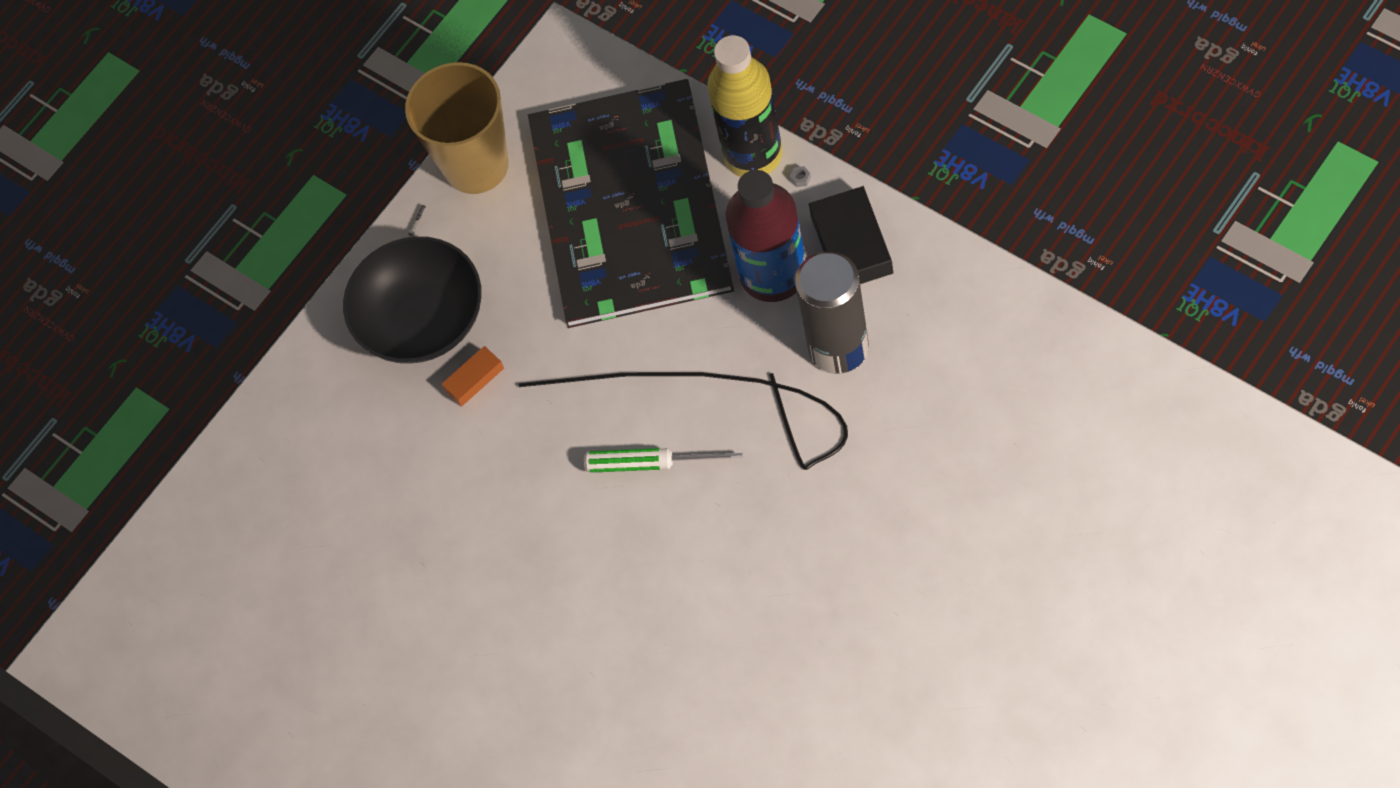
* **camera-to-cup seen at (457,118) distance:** 255 centimeters
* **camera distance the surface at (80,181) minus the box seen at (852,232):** 87 centimeters
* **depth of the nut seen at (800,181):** 251 centimeters
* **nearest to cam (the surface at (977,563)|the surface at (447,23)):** the surface at (977,563)
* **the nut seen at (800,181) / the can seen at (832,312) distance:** 22 centimeters
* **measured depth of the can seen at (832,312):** 232 centimeters
